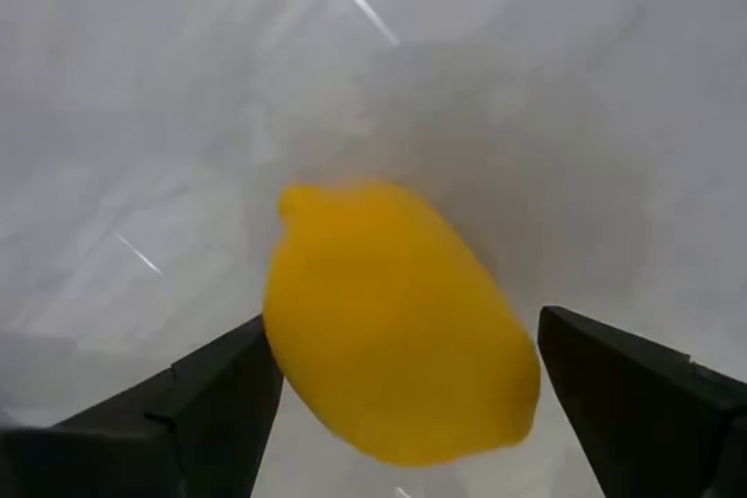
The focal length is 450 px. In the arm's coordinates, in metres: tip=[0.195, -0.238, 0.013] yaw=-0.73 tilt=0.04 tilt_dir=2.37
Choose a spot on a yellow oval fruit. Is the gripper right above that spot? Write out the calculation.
Yellow oval fruit: at (393, 325)
Going straight down, the gripper lands at: (410, 332)
Offset right in the picture ≈ -0.004 m
Offset up in the picture ≈ 0.015 m
Picture right, in the arm's axes = (cos(yaw), sin(yaw)) = (cos(-0.73), sin(-0.73)) = (0.745, -0.667)
Picture up, in the arm's axes = (-sin(yaw), cos(yaw)) = (0.667, 0.745)
Move = offset right * picture right + offset up * picture up = -0.004 * (0.745, -0.667) + 0.015 * (0.667, 0.745) = (0.007, 0.014) m
New position = tip + move = (0.195, -0.238) + (0.007, 0.014) = (0.202, -0.224) m
Length of the move = sqrt(0.007^2 + 0.014^2) = 0.016 m
Lined up (within 0.02 m)? 0.016 < 0.02, so yes
